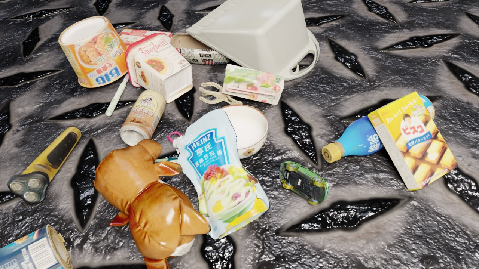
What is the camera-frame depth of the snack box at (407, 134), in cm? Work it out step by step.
Edges: (393, 101), (436, 179)
Real size across the view ≈ 14.5 cm
Apparent size = √((436 − 393)² + (179 − 101)²) = 89 px
Focal length ≈ 340 px
Depth = focal length × real size / apparent size = 340 × 14.5 / 89 = 55.4 cm
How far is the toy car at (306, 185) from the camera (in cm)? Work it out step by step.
Edges: (279, 168), (326, 196)
Real size across the view ≈ 8.8 cm
Apparent size = √((326 − 279)² + (196 − 168)²) = 55 px
Depth = focal length × real size / apparent size = 340 × 8.8 / 55 = 54.4 cm
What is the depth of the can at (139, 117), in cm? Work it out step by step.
Edges: (159, 93), (129, 145)
Real size across the view ≈ 12.0 cm
Apparent size = √((159 − 129)² + (145 − 93)²) = 60 px
Depth = focal length × real size / apparent size = 340 × 12.0 / 60 = 68.0 cm
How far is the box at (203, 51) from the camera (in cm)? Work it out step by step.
Edges: (175, 34), (224, 64)
Real size across the view ≈ 13.9 cm
Apparent size = √((224 − 175)² + (64 − 34)²) = 57 px
Depth = focal length × real size / apparent size = 340 × 13.9 / 57 = 82.9 cm
